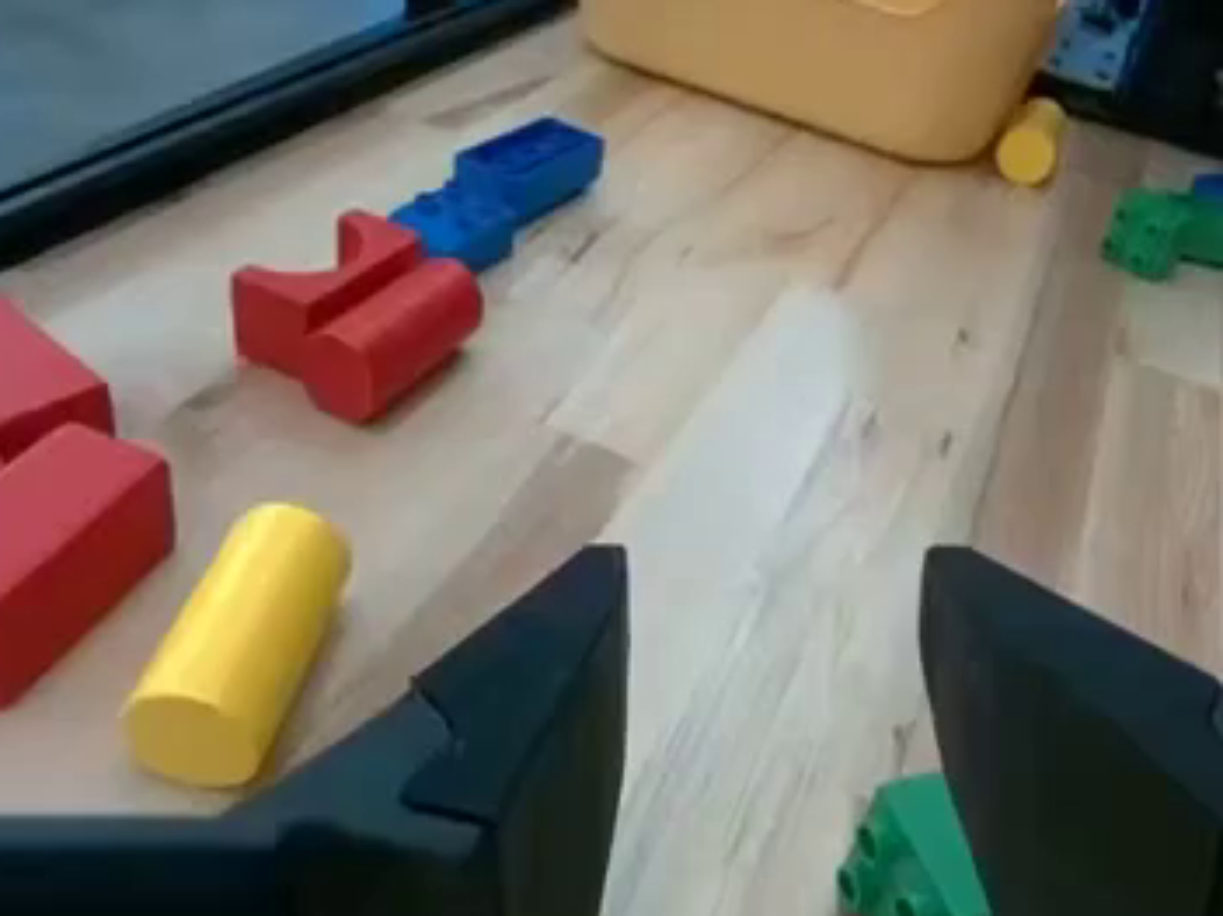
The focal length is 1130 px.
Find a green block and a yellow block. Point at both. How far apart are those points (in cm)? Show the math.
Green block: at (911, 889), depth: about 22.3 cm
Yellow block: at (228, 670), depth: about 23.4 cm
Difference across the image: about 14.6 cm
Depth difference = 23.4 - 22.3 = 1.1 cm
Total distance = sqrt(difference across the image^2 + depth difference^2) = sqrt(14.6^2 + 1.1^2) = 14.6 cm
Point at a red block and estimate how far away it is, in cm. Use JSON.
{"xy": [5, 583], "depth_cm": 24.0}
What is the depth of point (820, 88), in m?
0.587
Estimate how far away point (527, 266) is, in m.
0.440
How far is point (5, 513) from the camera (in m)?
0.256
